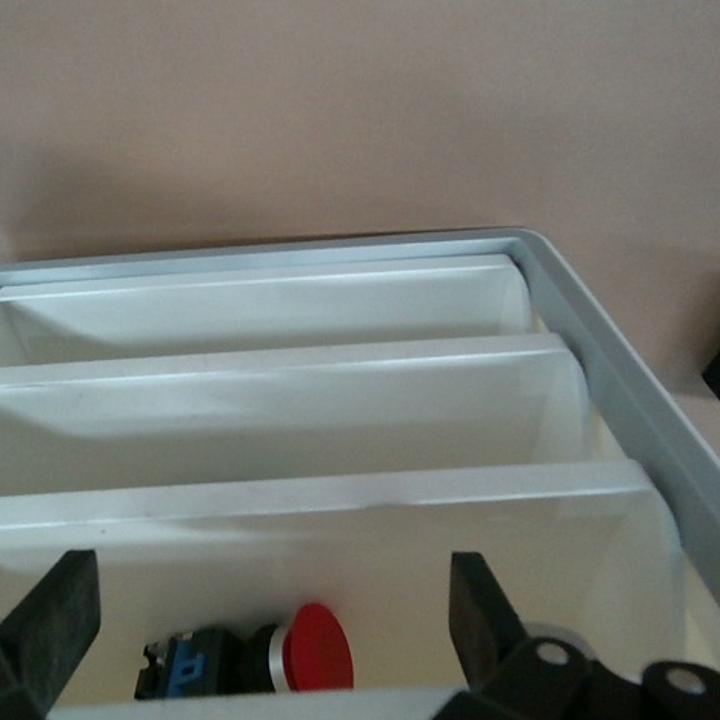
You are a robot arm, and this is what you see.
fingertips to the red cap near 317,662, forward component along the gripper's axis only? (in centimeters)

3.7 cm

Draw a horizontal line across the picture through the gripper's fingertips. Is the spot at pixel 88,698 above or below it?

below

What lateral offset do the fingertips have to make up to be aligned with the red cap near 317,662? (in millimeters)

13 mm right

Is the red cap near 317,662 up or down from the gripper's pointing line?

down

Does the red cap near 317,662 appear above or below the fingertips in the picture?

below

